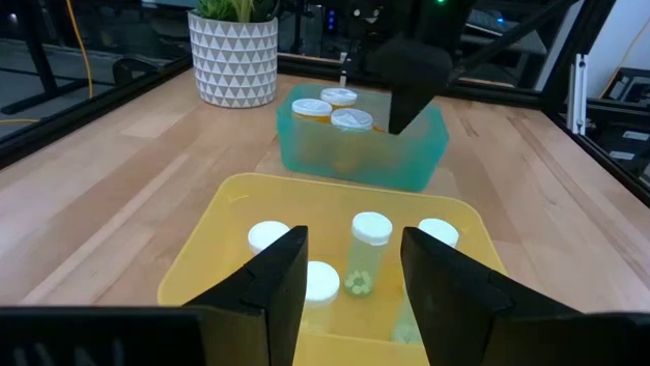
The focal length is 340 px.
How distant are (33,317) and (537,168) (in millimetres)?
541

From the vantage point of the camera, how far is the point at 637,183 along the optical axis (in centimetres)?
44.3

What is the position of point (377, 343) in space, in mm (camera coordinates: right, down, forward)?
(25, 77, 160)

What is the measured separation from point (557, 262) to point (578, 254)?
0.032 meters

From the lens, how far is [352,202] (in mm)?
261

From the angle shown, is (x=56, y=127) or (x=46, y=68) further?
(x=46, y=68)

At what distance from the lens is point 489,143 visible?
517mm

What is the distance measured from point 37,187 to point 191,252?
0.793ft

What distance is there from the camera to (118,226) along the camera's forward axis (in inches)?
11.50

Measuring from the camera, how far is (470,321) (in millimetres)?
64

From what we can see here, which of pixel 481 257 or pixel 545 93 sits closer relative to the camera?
pixel 481 257

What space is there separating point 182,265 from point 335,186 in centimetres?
12.0

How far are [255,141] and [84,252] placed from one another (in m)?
0.238

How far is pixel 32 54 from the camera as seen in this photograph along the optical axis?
2507 millimetres

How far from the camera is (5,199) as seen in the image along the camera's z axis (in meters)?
0.307

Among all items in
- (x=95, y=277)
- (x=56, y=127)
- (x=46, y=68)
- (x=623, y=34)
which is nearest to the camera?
(x=95, y=277)

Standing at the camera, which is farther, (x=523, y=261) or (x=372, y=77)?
(x=372, y=77)

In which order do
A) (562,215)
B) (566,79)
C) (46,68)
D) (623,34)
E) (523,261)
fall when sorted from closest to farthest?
1. (523,261)
2. (562,215)
3. (566,79)
4. (623,34)
5. (46,68)

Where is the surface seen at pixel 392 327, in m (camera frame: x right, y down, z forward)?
(0.048, 0.102, 0.235)

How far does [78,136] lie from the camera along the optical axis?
16.39 inches

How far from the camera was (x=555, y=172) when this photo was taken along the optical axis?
45.8 centimetres

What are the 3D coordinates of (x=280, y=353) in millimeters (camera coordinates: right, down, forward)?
(-10, 36, 71)

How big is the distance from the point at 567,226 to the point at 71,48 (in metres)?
4.297
